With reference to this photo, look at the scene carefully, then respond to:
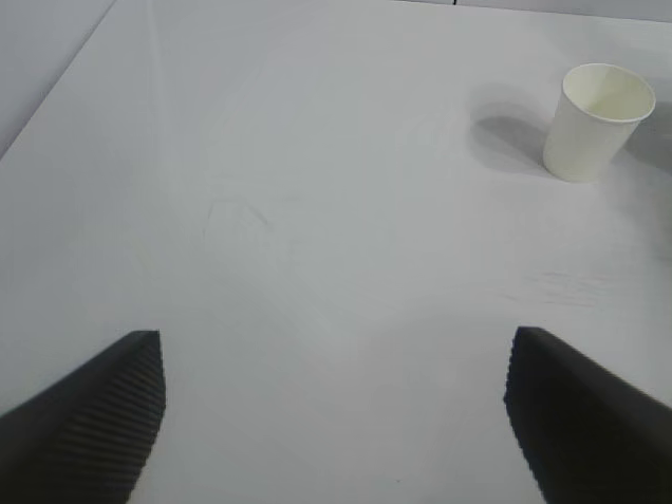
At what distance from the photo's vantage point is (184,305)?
1.393 ft

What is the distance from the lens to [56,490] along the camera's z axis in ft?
0.264

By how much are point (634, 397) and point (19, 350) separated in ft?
1.378

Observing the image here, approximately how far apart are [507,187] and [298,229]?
0.648 ft

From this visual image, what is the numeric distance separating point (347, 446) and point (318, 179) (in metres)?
0.242

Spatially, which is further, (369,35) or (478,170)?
(369,35)

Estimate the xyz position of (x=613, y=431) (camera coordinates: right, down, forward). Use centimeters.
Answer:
(4.2, 2.7, 8.3)

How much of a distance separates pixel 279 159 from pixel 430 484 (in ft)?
1.022

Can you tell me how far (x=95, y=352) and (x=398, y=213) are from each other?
26.5 centimetres

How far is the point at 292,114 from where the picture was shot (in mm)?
558

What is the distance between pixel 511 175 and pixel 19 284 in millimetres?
431

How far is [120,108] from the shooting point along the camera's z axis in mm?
559

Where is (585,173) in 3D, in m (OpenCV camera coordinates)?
(0.227, -0.071, 0.495)

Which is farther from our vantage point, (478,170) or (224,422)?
(478,170)

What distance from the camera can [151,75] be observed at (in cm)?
59.2

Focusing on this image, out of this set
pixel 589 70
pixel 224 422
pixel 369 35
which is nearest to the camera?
pixel 224 422

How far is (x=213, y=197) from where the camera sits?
0.490 meters

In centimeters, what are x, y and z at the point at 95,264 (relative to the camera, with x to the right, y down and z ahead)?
(-19.4, 1.0, 44.6)

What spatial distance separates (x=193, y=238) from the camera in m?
0.463

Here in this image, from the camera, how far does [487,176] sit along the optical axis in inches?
20.08

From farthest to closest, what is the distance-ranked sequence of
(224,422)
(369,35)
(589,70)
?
(369,35)
(589,70)
(224,422)

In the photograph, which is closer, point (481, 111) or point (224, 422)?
point (224, 422)

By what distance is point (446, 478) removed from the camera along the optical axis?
13.96 inches
